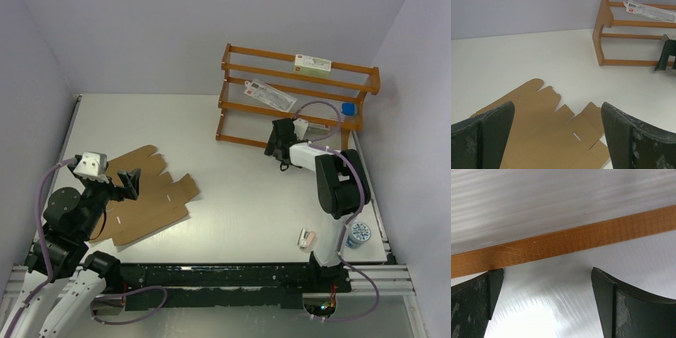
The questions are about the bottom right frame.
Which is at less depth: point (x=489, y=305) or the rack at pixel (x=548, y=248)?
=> Point (x=489, y=305)
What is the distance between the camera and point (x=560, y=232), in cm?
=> Approximately 14.3cm
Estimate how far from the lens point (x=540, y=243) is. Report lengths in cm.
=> Approximately 14.3cm
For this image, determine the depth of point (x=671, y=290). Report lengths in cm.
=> Approximately 16.1cm
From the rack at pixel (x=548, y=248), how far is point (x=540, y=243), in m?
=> Approximately 0.009m
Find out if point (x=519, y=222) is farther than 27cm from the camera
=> No
